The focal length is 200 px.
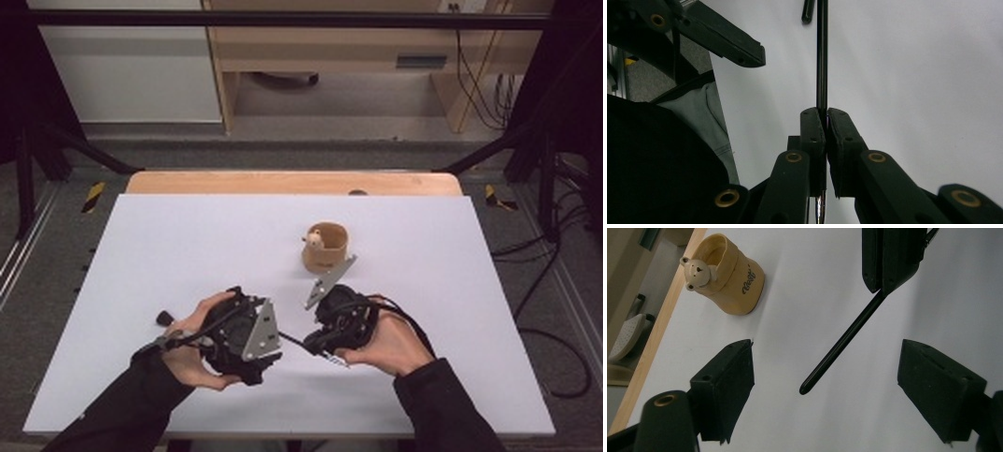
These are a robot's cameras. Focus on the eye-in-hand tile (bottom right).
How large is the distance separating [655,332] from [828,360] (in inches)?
19.03

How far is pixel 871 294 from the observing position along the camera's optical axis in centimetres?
22.1

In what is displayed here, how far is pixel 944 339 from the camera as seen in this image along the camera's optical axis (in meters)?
0.179

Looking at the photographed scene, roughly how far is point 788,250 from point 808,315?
0.374 ft

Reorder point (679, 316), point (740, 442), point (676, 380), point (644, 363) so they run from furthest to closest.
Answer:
point (644, 363) → point (679, 316) → point (676, 380) → point (740, 442)

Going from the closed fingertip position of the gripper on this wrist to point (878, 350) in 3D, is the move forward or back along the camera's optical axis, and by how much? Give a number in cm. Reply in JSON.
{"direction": "forward", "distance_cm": 8.8}

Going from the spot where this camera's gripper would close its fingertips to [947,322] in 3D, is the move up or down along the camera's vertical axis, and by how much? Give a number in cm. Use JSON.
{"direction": "up", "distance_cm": 2.3}

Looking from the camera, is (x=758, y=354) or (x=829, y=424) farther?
(x=758, y=354)

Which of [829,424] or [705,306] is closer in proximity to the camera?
[829,424]

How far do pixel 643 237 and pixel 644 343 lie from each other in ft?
2.623

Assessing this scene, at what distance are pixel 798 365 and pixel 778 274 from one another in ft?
0.461

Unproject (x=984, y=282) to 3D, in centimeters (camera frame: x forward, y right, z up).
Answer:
(17.7, 15.8, 5.0)

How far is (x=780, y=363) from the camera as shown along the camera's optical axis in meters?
0.250

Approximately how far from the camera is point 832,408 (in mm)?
206

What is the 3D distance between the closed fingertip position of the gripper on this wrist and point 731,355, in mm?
51

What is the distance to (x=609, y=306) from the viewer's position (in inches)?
43.95

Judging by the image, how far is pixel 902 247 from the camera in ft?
0.318

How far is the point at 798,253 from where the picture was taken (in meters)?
0.286

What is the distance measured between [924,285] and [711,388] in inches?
8.30

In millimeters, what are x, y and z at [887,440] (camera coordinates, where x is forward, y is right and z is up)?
(177, 72, -89)

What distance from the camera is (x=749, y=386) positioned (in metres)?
0.093

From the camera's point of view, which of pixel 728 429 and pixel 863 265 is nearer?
pixel 728 429

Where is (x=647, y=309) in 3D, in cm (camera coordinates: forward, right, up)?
(170.2, -133.6, 25.5)

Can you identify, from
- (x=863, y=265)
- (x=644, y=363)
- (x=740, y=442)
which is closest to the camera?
(x=863, y=265)

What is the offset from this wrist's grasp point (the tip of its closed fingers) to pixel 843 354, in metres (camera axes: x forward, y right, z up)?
(0.103, 0.031, -0.008)

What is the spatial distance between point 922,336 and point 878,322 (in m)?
0.043

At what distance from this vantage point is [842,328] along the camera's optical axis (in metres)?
0.226
